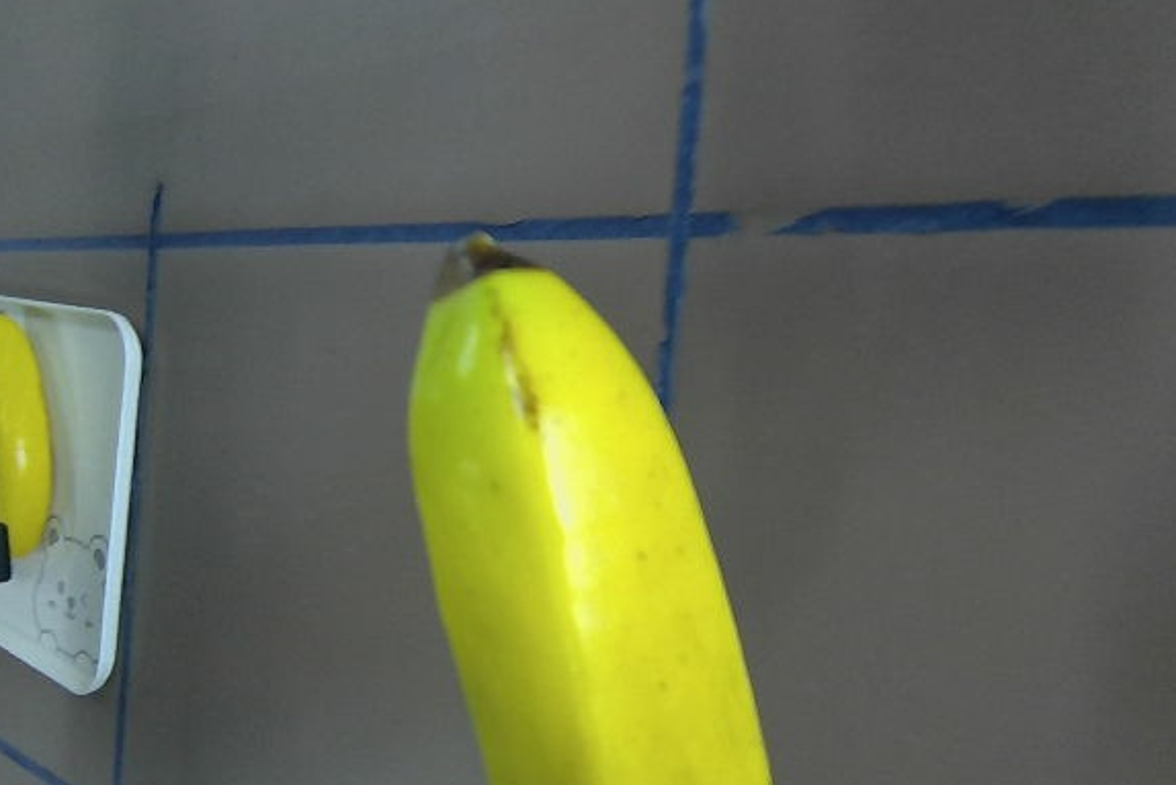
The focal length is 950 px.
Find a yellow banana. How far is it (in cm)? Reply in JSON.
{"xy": [589, 634], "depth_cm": 12.7}
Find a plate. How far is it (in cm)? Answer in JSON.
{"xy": [85, 572], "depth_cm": 67.9}
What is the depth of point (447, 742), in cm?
46.8
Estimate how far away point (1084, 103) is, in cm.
30.4
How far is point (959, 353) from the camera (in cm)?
32.6
